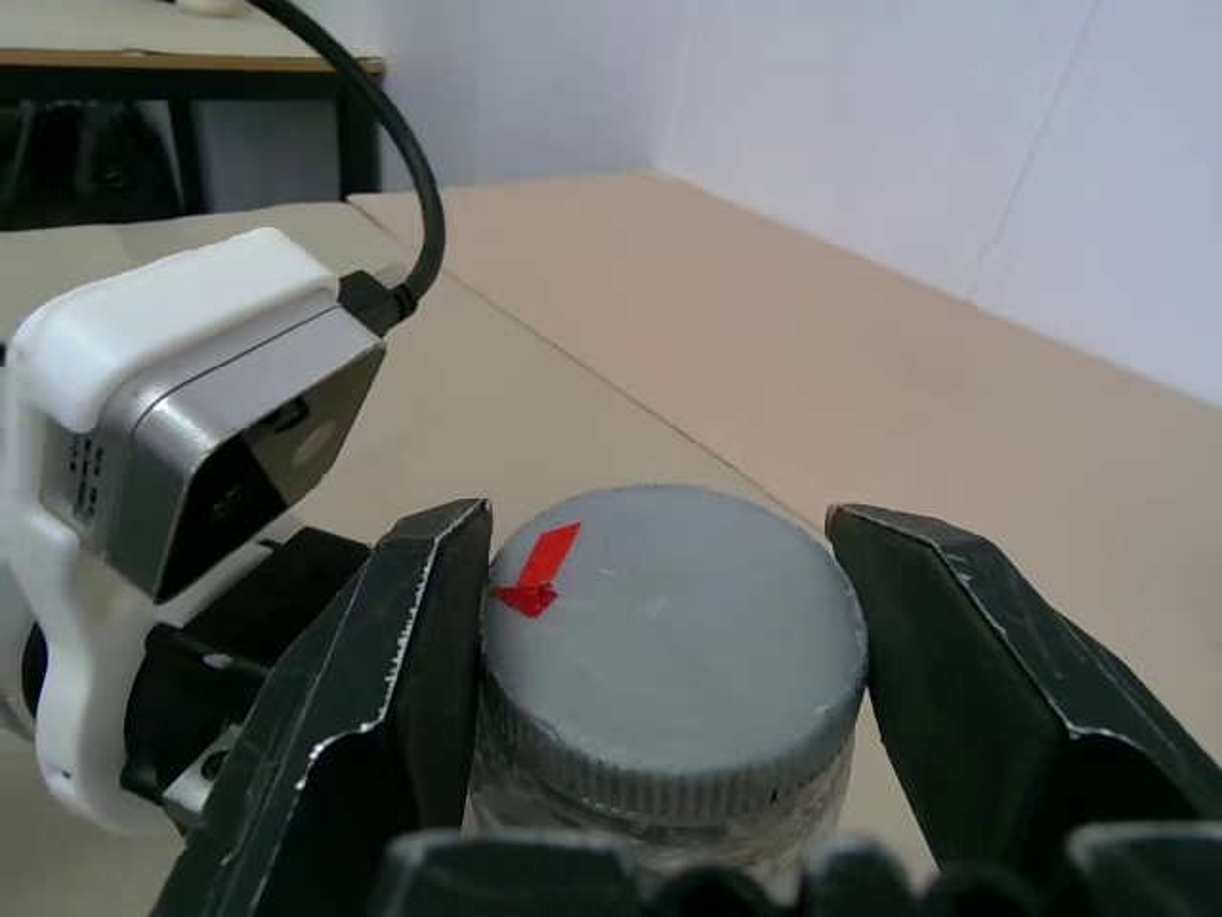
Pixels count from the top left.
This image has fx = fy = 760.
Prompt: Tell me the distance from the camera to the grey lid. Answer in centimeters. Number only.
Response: 8

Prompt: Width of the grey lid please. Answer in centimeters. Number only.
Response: 4

